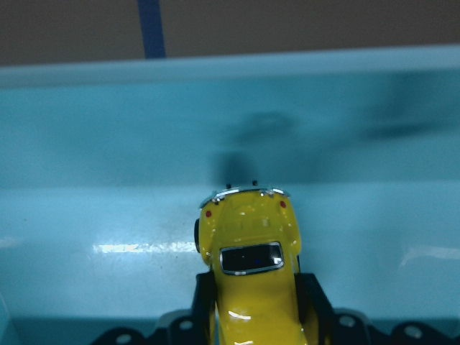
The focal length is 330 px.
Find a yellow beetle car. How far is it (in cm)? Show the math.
Location: (248, 241)
Opposite edges: (211, 269), (298, 264)
Size in the image = √((298 - 211)² + (269 - 264)²) = 87 px
Physical size ≈ 4.0 cm
Depth = focal length · physical size / size in the image = 330 · 4.0 / 87 = 15.2 cm
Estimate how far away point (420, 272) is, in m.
0.197
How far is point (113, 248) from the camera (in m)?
0.202
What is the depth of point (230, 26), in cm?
15.6
